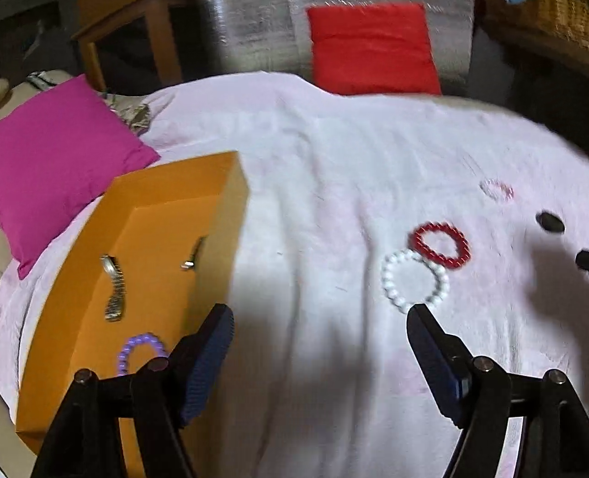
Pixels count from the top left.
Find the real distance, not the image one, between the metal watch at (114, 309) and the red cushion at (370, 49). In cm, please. 89.2
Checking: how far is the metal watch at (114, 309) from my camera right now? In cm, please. 24.8
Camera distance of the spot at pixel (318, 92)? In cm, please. 61.2
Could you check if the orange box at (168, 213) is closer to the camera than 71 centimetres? Yes.
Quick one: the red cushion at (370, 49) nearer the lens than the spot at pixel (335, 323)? No.
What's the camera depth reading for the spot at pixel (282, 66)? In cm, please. 92.9
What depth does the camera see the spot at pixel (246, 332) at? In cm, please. 22.7
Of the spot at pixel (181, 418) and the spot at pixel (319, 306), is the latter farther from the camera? Yes.
